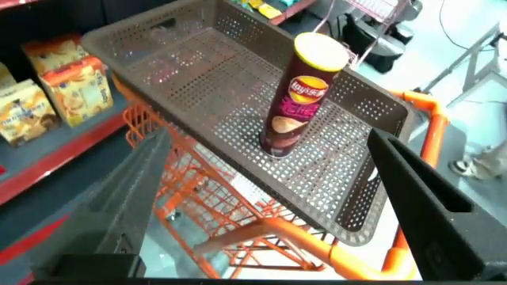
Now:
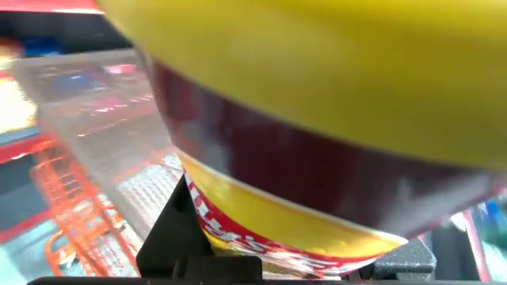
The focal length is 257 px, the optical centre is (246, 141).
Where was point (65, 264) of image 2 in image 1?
[172, 217]
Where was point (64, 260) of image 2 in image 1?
[170, 214]
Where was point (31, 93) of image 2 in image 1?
[103, 61]
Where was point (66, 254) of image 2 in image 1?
[170, 209]
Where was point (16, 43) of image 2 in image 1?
[78, 35]
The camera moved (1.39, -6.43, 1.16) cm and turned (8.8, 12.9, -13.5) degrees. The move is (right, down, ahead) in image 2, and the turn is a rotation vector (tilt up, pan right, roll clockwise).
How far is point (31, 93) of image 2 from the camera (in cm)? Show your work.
Match in image 1: (103, 61)
Lens distortion: small
Without the rotation = (103, 61) rotated by (-8.8, -12.9, 13.5) degrees = (48, 52)
Parallax in y = 52 − 93 = -41 px
Pixels from centre = 52 − 141 = -89 px
Depth = (focal length × move down − pixels from centre × move ahead) ÷ parallax = (257 × (-6.43) − (-89) × 1.16) ÷ (-41) = (-1652.51 − (-103.24)) ÷ (-41) = -1549.27 ÷ (-41) = 37.8 cm
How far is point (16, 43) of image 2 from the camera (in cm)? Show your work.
Match in image 1: (78, 35)
Lens distortion: small
Without the rotation = (78, 35) rotated by (-8.8, -12.9, 13.5) degrees = (27, 18)
Parallax in y = 18 − 43 = -25 px
Pixels from centre = 18 − 141 = -123 px
Depth = (focal length × move down − pixels from centre × move ahead) ÷ parallax = (257 × (-6.43) − (-123) × 1.16) ÷ (-25) = (-1652.51 − (-142.68)) ÷ (-25) = -1509.83 ÷ (-25) = 60.4 cm
